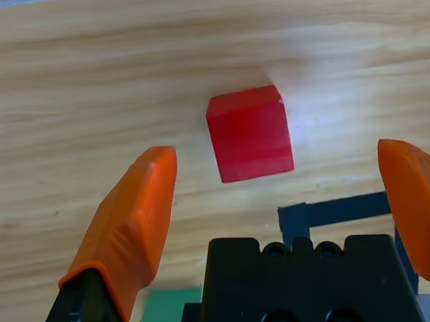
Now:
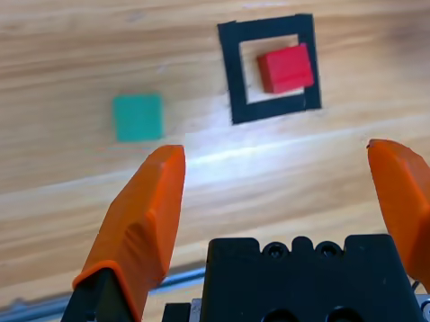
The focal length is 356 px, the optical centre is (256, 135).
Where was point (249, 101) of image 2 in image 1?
hidden
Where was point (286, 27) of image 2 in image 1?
[379, 205]
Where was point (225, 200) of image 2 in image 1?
out of view
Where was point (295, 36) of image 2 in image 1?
[391, 215]
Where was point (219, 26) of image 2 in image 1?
[280, 210]
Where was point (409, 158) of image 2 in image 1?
on the gripper
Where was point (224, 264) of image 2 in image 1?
on the gripper
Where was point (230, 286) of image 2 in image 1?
on the gripper
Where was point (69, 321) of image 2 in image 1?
on the gripper
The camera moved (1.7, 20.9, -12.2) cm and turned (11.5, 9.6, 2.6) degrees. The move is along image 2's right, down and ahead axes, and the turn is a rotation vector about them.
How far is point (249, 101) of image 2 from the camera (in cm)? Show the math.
Match in image 1: hidden, so can't triangulate
Estimated depth ~ 37.1 cm
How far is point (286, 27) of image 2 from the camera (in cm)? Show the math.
Match in image 1: (379, 205)
Lens distortion: small
Without the rotation = (379, 205) rotated by (-11.5, -9.6, -2.6) degrees = (325, 274)
Shift in y = 274 - 27 = 247 px
Pixels from centre = 274 - 135 = 139 px
Depth = (focal length * move down - pixels from centre * move ahead) / shift = (356 * 20.9 - 139 * (-12.2)) / 247 = (7440.4 - (-1695.8)) / 247 = 9136.2 / 247 = 37.0 cm
